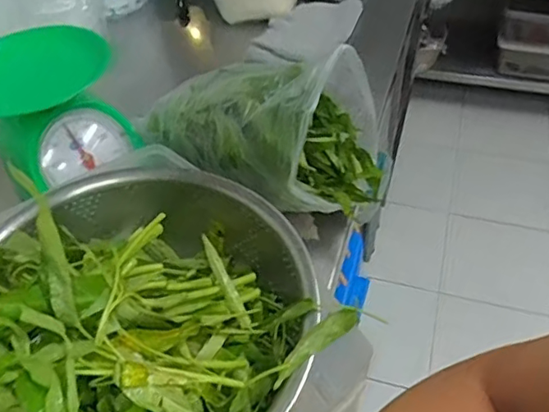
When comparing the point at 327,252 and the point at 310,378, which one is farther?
the point at 327,252

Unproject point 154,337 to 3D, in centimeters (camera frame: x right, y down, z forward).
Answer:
(-8.8, 9.6, 40.9)

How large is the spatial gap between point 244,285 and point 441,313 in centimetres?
123.0

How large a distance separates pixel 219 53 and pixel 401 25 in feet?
1.239

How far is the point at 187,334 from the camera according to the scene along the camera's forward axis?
417mm

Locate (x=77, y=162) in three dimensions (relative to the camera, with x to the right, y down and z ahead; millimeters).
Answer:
(-221, -48, 625)

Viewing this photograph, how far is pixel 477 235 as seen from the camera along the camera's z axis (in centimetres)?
179.1

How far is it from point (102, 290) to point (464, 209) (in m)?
1.541

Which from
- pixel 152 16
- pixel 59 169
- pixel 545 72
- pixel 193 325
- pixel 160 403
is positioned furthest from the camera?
pixel 545 72

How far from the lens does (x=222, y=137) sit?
54.3cm

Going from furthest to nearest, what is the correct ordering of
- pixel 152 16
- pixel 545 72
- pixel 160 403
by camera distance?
pixel 545 72, pixel 152 16, pixel 160 403

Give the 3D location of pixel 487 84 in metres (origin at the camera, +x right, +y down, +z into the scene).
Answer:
(0.768, -0.436, 2.028)

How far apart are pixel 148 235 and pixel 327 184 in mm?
220

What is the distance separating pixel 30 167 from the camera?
59.3cm

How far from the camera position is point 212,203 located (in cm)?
53.5

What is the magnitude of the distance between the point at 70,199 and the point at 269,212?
0.194m

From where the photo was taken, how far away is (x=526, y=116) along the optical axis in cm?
208.9

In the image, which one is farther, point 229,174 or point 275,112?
point 229,174

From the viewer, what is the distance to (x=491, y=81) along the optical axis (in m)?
2.011

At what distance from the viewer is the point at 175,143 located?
0.619 m

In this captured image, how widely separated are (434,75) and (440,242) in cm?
62.9

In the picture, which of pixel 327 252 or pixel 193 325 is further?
pixel 327 252

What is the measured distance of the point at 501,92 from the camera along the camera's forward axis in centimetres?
204.7
